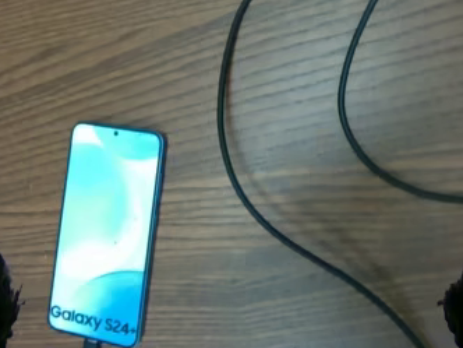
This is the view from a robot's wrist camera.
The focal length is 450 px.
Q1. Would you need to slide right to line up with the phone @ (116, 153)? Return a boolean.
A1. False

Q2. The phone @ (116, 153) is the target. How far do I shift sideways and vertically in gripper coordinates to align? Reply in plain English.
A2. The in-plane displacement from the gripper axis to the phone @ (116, 153) amounts to 9.4 centimetres left and 9.7 centimetres down.

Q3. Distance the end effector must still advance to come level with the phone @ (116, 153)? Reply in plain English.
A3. Ignoring sideways offset, the phone @ (116, 153) is ahead of the fingertips along the approach axis by 21.9 centimetres.

